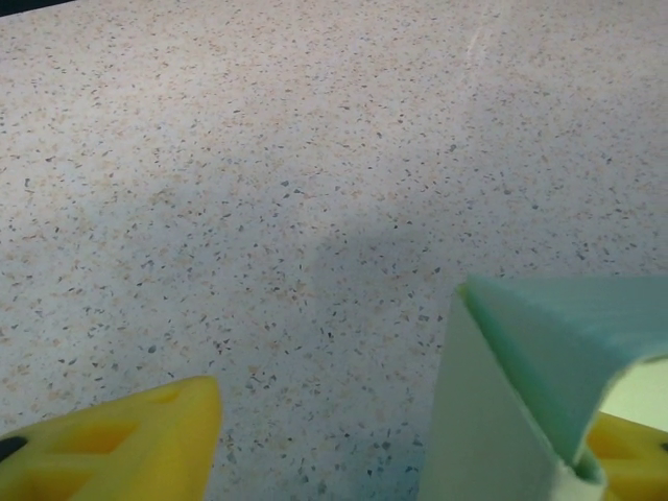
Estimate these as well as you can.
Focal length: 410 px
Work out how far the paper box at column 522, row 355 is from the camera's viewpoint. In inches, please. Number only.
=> 2.4
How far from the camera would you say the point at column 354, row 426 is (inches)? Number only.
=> 6.4
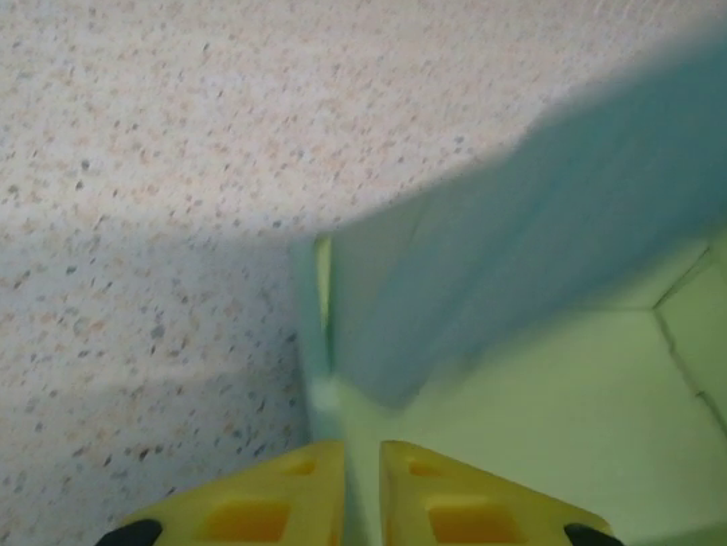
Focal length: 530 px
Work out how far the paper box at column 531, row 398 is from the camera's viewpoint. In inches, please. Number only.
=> 6.7
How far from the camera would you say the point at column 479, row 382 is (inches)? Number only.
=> 6.6
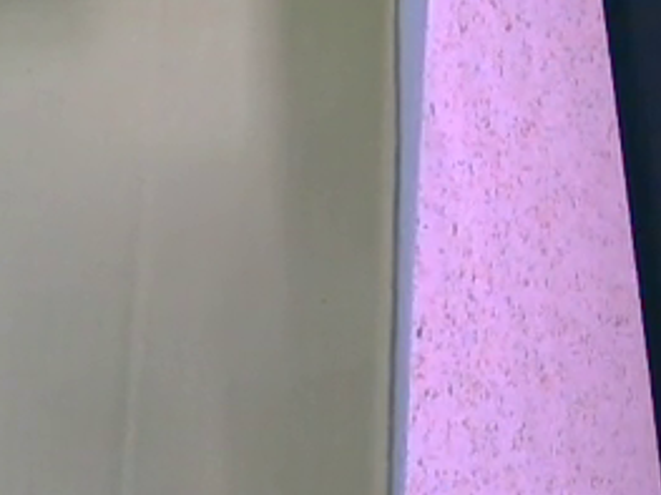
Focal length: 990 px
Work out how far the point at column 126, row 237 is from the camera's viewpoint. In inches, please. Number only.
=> 5.8
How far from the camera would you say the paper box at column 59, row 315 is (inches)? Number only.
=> 5.7
